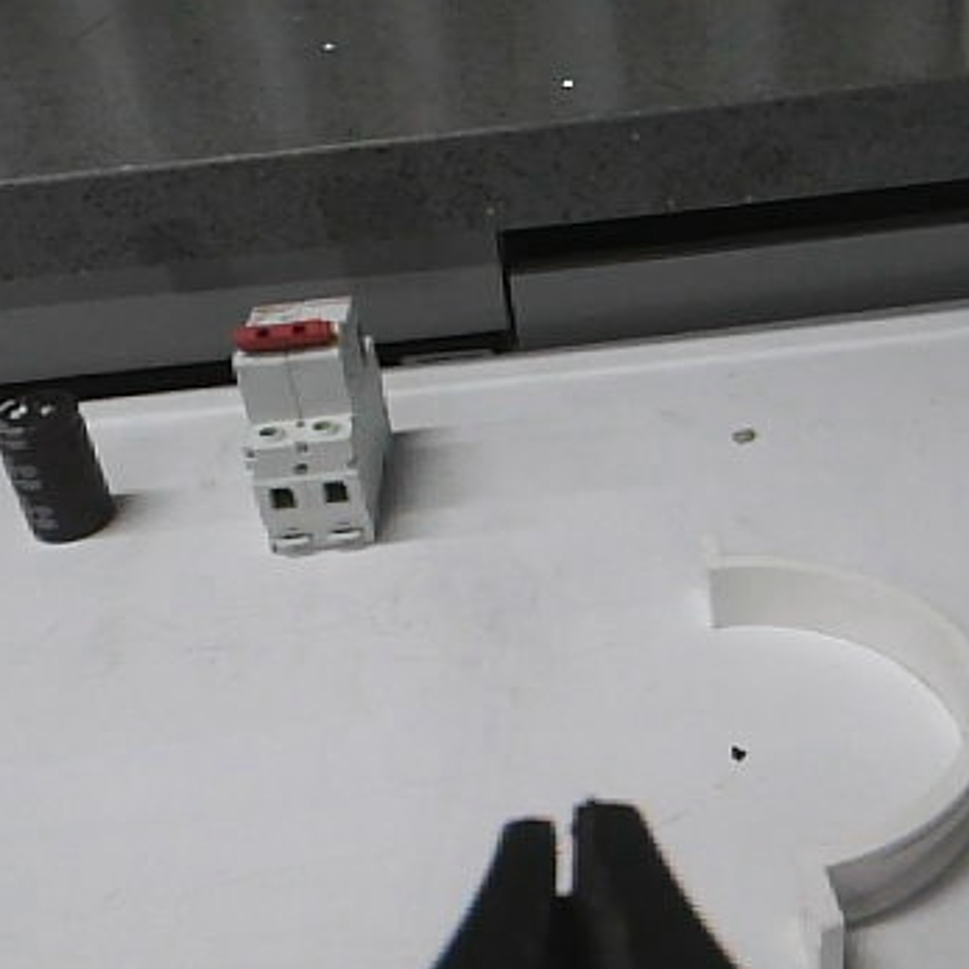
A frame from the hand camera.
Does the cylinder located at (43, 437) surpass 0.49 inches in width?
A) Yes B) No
A) Yes
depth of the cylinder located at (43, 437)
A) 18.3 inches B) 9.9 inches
A) 18.3 inches
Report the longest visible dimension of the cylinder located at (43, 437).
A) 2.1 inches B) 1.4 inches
A) 2.1 inches
